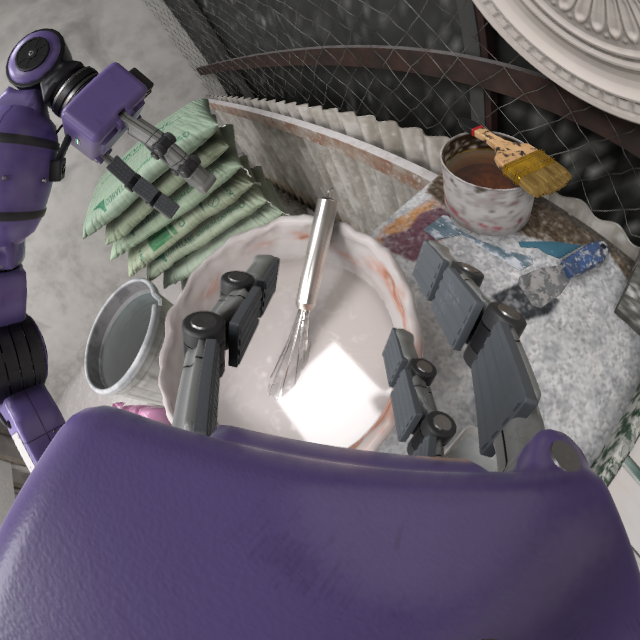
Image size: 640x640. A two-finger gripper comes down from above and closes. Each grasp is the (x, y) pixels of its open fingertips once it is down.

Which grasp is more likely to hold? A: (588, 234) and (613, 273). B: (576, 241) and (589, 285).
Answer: A

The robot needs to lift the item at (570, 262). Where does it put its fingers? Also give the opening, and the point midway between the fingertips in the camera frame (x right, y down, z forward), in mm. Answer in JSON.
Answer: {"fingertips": [[574, 246], [596, 276]], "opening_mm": 52, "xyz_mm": [351, -78, 293]}

